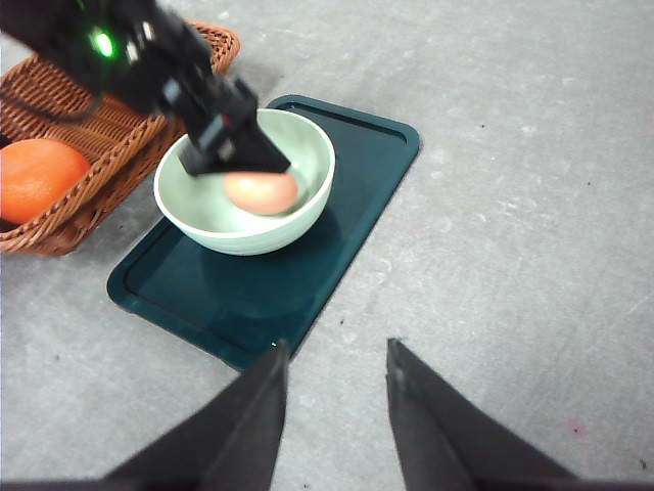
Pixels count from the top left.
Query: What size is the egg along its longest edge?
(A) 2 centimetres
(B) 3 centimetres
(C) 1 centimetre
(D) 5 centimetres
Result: D
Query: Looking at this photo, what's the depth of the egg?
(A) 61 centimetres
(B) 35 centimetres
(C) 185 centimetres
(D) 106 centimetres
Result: B
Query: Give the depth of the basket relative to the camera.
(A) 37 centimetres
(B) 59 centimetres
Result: A
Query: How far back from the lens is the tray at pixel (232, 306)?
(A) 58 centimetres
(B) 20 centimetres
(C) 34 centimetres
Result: C
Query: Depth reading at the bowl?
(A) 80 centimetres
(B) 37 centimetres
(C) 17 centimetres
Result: B
